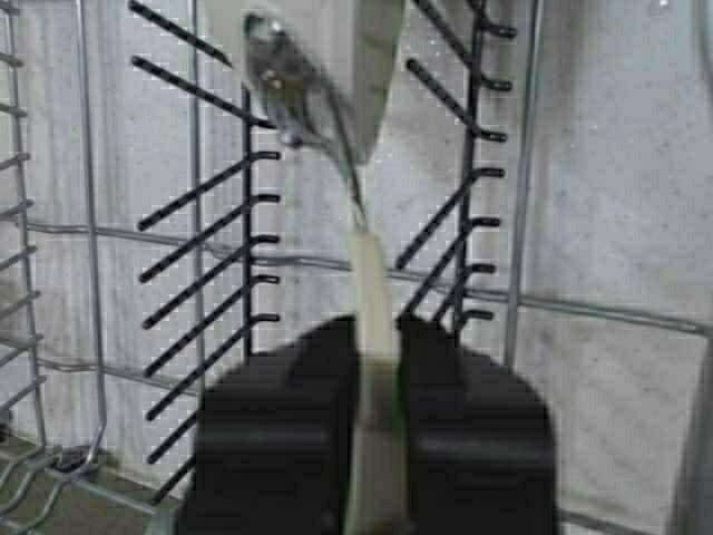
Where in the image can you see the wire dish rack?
(212, 224)

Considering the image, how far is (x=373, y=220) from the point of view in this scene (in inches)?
12.22

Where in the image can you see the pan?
(374, 66)
